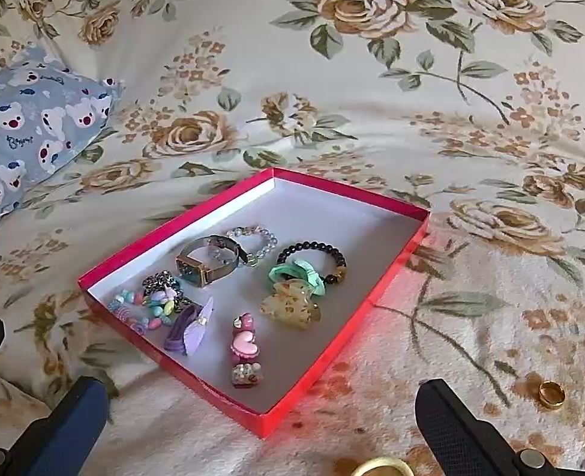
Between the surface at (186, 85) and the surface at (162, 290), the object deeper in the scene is the surface at (186, 85).
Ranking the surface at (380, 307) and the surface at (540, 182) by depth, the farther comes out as the surface at (540, 182).
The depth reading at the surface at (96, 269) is twelve inches.
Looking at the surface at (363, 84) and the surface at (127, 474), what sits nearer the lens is the surface at (127, 474).
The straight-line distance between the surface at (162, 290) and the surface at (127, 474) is six inches.
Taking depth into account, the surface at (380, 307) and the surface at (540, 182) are fifteen inches apart.
